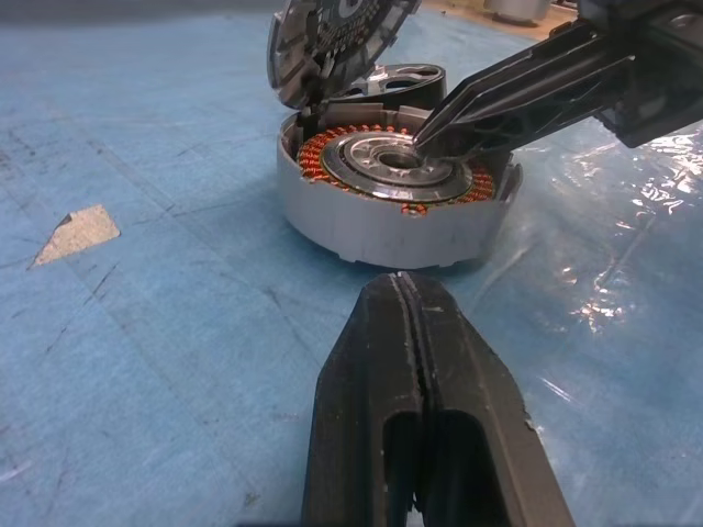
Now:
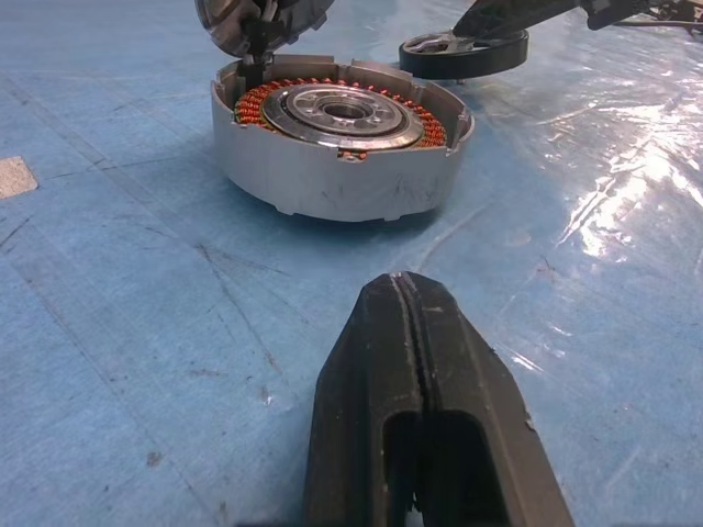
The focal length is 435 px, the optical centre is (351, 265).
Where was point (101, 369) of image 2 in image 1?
[195, 412]
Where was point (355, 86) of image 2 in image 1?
[403, 132]
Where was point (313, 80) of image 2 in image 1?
[364, 127]
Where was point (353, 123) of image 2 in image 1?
[408, 174]
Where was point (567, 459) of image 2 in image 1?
[627, 505]
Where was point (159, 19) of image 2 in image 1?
[208, 60]
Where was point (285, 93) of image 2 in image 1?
[341, 143]
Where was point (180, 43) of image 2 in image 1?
[230, 84]
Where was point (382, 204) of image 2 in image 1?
[438, 252]
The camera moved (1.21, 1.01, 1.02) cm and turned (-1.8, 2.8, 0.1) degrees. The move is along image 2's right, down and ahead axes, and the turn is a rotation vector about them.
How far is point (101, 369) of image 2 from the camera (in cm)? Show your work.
In image 1: (195, 412)
Lens distortion: small
Without the rotation = (195, 412) rotated by (1.8, -2.8, -0.1) degrees = (173, 400)
Parallax in x = 173 - 101 = 72 px
Pixels from centre = 173 - 351 = -178 px
Depth = (focal length * move right - pixels from centre * move ahead) / parallax = (435 * 1.21 - (-178) * 1.02) / 72 = (526.35 - (-181.56)) / 72 = 707.91 / 72 = 9.8 cm
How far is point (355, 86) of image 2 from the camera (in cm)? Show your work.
In image 1: (403, 132)
Lens distortion: small
Without the rotation = (403, 132) rotated by (1.8, -2.8, -0.1) degrees = (382, 117)
Parallax in y = 117 - 86 = 31 px
Pixels from centre = 117 - 265 = -148 px
Depth = (focal length * move down - pixels from centre * move ahead) / parallax = (435 * 1.01 - (-148) * 1.02) / 31 = (439.35 - (-150.96)) / 31 = 590.31 / 31 = 19.0 cm
